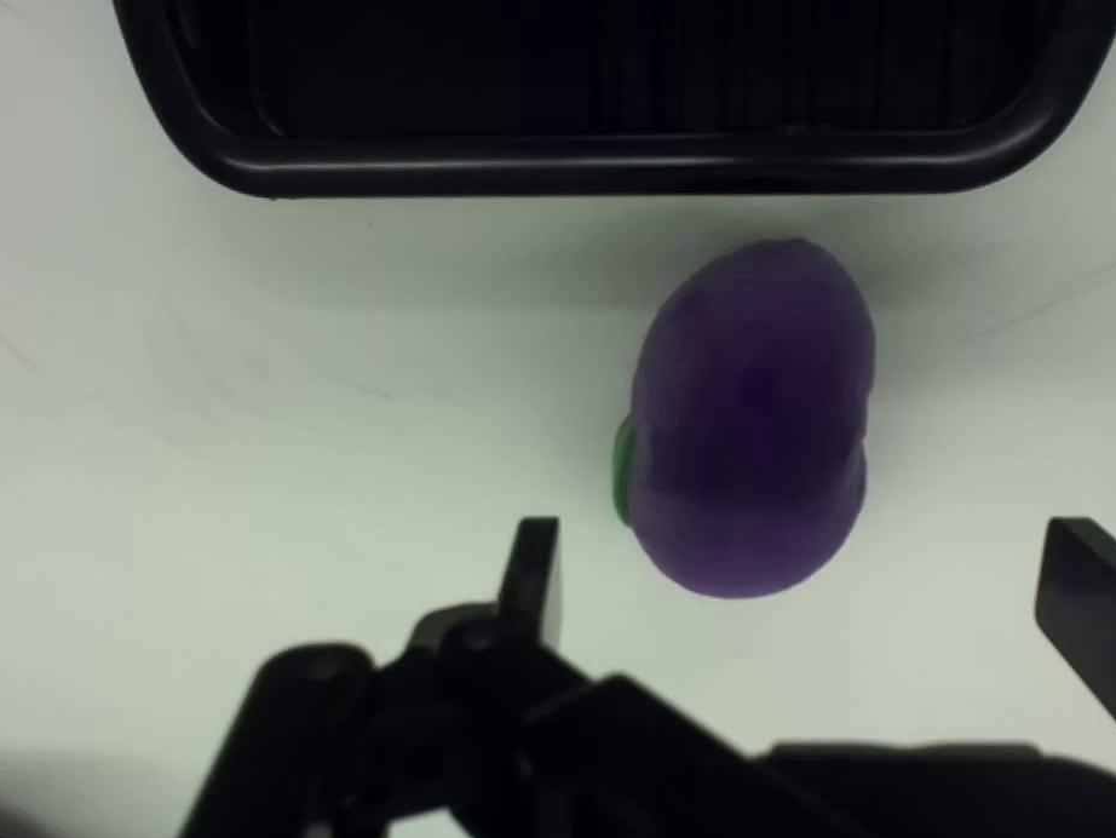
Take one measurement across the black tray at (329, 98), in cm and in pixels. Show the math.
Actual size ≈ 23.4 cm
Edge pixels: (149, 98), (1082, 98)
Size in the image = 1082 − 149 = 933 px
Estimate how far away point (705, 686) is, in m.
0.27
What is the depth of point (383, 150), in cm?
23.3
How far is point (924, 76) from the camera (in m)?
0.23
